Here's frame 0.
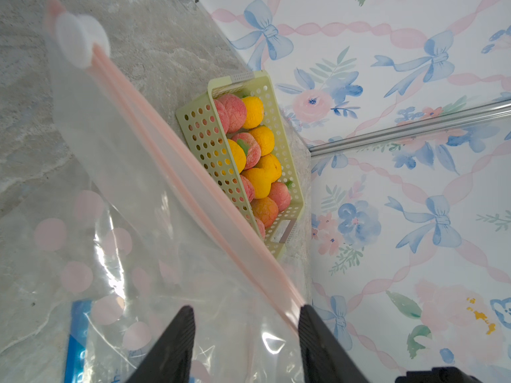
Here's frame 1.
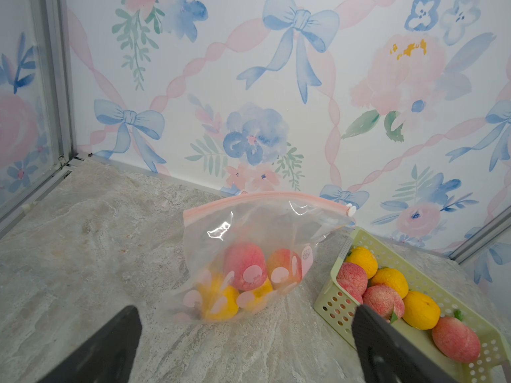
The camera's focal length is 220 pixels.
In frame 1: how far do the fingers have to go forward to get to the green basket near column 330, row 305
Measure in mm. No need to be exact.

188

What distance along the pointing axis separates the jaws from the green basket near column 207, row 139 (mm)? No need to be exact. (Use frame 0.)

260

